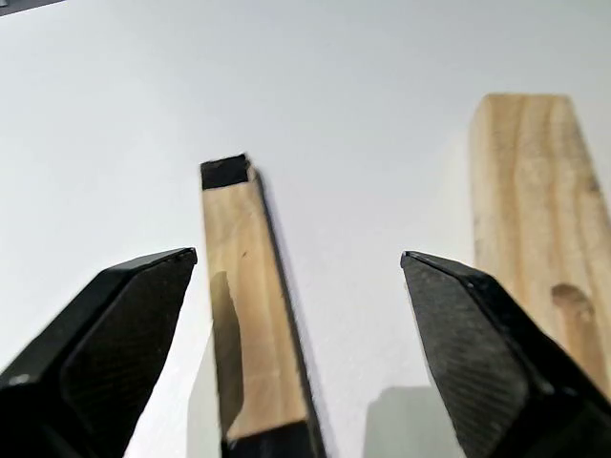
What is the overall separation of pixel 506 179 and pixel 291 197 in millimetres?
99

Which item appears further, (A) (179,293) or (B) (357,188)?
(B) (357,188)

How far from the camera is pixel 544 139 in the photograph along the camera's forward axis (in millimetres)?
139

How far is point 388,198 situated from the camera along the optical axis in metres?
0.143

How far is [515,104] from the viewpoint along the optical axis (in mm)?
151

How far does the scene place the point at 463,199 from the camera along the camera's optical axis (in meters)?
0.139

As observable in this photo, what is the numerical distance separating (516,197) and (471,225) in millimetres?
21

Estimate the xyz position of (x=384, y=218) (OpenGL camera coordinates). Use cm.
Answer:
(3.7, 1.3, -13.8)

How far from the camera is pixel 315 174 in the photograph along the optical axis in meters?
0.151

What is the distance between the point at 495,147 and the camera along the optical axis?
0.139 meters

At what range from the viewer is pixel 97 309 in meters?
0.058

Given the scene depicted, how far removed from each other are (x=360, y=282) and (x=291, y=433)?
0.061 metres

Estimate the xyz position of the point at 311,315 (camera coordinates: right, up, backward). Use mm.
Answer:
(2, -29, -118)

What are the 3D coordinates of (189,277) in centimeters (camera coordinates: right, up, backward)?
(-3.7, -1.0, -9.2)

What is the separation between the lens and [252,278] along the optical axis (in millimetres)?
115

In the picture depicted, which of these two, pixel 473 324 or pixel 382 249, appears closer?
pixel 473 324

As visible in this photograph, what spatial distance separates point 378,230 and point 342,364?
0.202 ft

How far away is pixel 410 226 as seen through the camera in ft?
0.443

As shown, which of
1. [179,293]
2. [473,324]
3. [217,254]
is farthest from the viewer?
[217,254]

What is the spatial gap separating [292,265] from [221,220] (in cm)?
3.8

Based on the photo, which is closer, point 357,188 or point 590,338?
point 590,338

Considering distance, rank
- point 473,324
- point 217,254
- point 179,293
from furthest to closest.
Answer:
point 217,254, point 179,293, point 473,324
